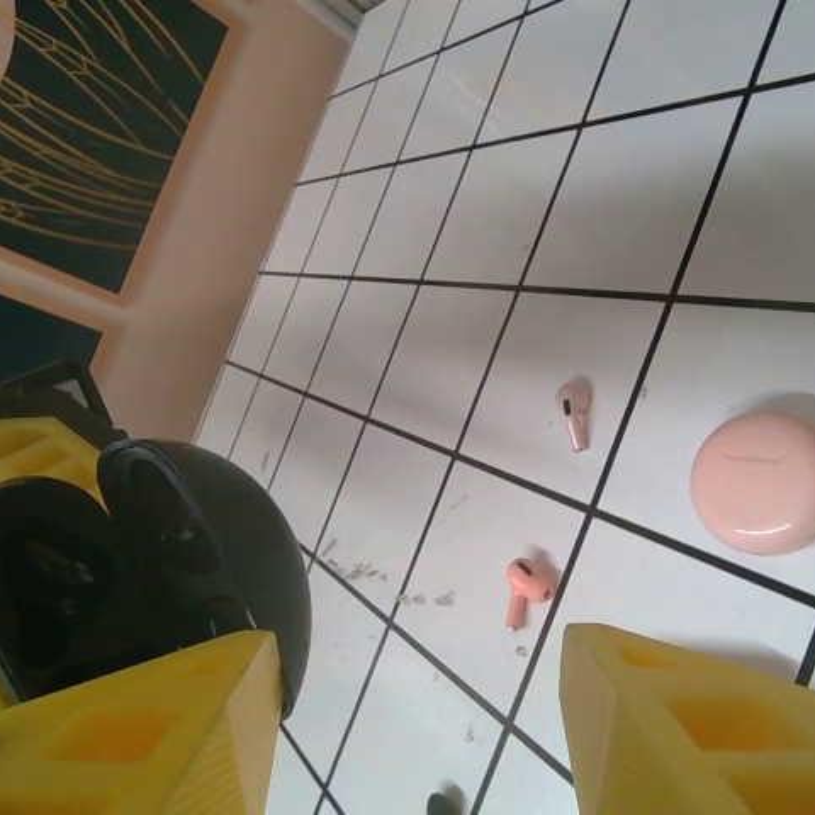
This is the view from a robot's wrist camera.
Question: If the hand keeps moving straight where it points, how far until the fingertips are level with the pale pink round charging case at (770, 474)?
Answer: That'd be 11.9 cm.

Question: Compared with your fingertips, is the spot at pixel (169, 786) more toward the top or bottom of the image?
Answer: The spot at pixel (169, 786) is nearer the bottom of the image than the fingertips.

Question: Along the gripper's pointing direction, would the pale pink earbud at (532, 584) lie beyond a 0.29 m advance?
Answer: No

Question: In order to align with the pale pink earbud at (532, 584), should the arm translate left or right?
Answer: Pretty sure it's right.

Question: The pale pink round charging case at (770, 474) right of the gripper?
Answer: Yes

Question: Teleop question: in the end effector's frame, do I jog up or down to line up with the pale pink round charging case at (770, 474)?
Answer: It's down.

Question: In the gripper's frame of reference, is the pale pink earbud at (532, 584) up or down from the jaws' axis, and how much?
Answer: Shift 12.5 cm down.

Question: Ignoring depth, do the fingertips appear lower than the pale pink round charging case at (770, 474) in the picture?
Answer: Yes.

